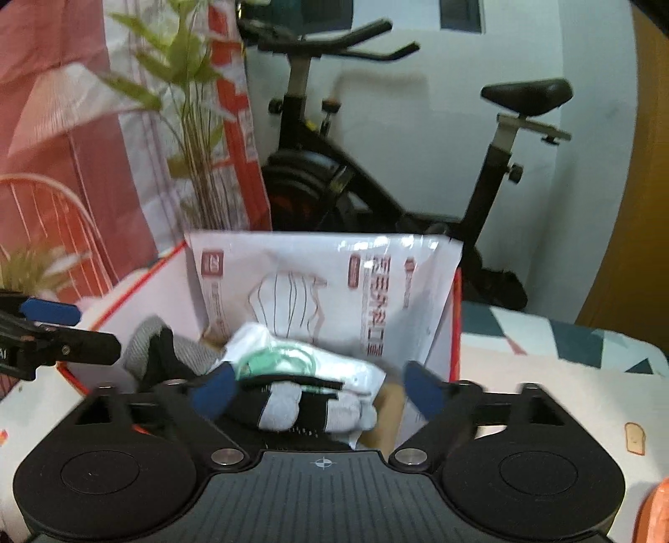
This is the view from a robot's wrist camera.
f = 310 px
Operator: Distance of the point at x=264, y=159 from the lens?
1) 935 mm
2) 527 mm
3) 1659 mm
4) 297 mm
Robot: 1
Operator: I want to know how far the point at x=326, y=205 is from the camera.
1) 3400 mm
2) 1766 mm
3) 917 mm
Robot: 3
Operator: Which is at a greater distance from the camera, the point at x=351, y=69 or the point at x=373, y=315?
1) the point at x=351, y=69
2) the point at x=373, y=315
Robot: 1
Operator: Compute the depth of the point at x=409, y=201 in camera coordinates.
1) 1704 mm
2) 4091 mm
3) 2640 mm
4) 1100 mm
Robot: 4
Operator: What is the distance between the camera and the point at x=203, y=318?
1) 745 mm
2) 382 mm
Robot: 2
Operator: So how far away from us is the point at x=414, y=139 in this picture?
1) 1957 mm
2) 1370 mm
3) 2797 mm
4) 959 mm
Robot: 4
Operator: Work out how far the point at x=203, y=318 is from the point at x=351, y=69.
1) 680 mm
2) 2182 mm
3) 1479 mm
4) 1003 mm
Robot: 4
